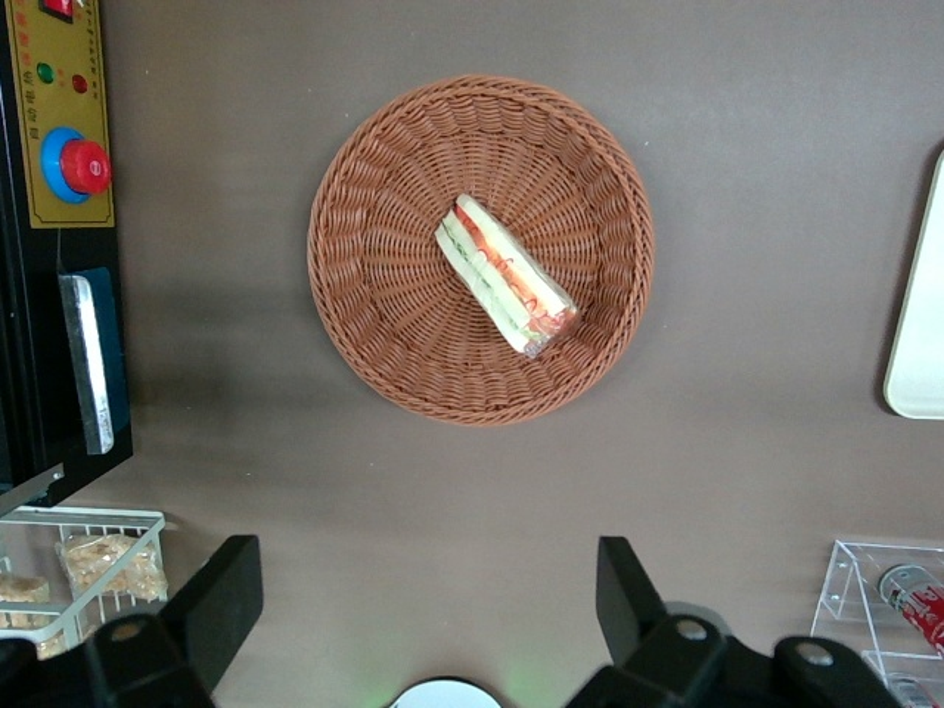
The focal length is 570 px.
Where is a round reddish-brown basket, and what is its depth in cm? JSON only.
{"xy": [369, 326], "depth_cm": 53.4}
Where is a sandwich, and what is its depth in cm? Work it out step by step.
Pixel: (505, 278)
Endpoints: (475, 297), (525, 252)
Apparent size = √((525 - 475)² + (297 - 252)²) = 67 px
Physical size ≈ 5.3 cm
Distance from the camera = focal length × physical size / apparent size = 570 × 5.3 / 67 = 45.1 cm
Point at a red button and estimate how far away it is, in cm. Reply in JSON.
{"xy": [68, 146], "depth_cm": 45.1}
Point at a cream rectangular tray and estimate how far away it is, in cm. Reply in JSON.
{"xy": [918, 311], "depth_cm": 52.3}
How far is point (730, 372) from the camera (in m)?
0.56
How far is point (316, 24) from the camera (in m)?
0.49
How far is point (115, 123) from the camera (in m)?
0.52
